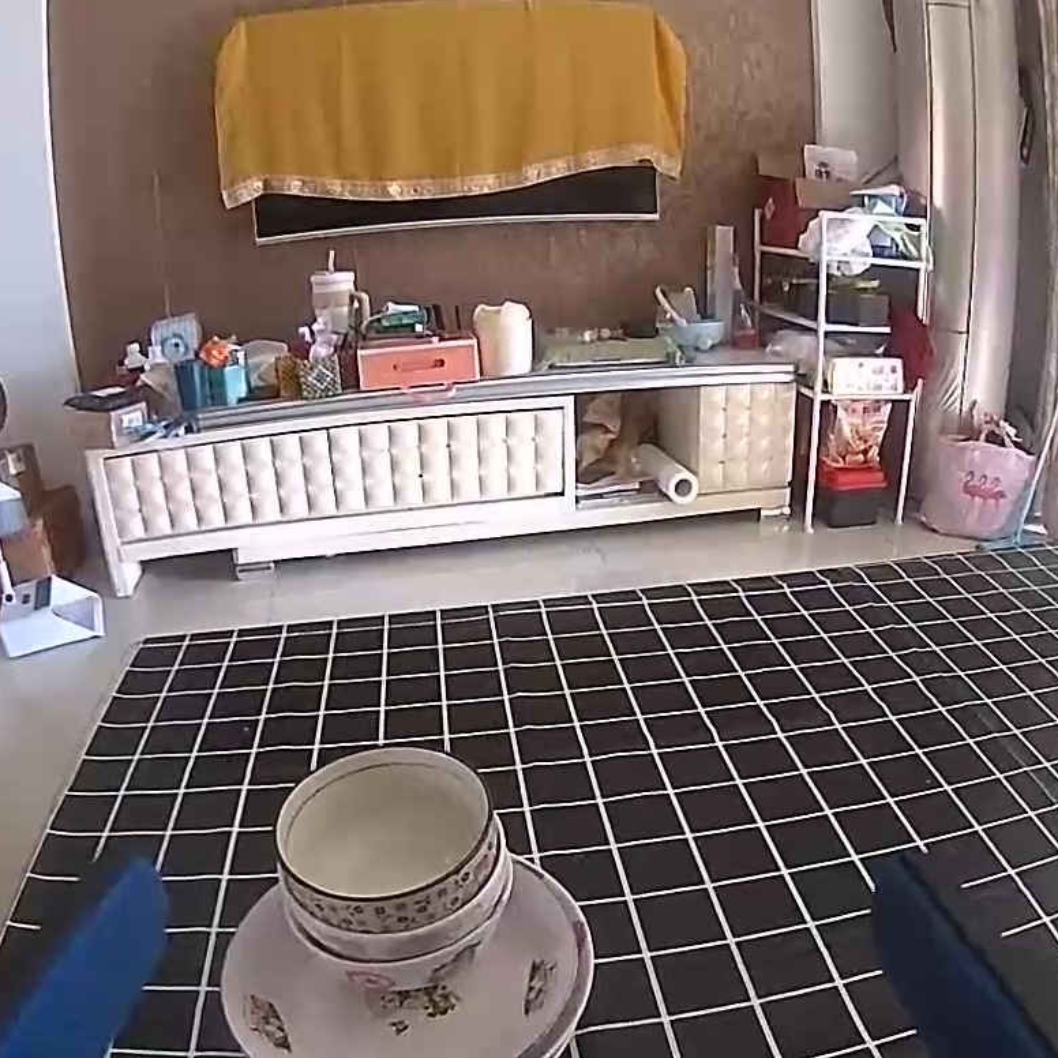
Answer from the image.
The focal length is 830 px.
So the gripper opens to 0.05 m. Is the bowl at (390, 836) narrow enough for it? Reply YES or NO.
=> NO.
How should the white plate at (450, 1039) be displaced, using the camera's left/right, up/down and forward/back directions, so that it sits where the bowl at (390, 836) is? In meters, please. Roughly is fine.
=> 0.02 left; 0.11 up; 0.01 back
